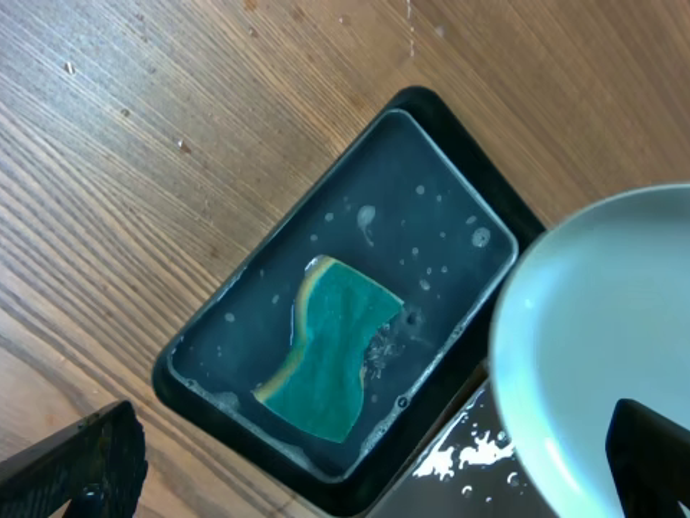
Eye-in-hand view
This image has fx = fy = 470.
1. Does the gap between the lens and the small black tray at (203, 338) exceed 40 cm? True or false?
false
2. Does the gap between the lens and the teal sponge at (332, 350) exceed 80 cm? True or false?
false
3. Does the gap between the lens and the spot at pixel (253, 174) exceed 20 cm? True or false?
true
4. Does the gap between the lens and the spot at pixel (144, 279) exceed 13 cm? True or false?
true
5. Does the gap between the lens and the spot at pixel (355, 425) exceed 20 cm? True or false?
true
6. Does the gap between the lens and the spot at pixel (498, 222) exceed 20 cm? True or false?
true
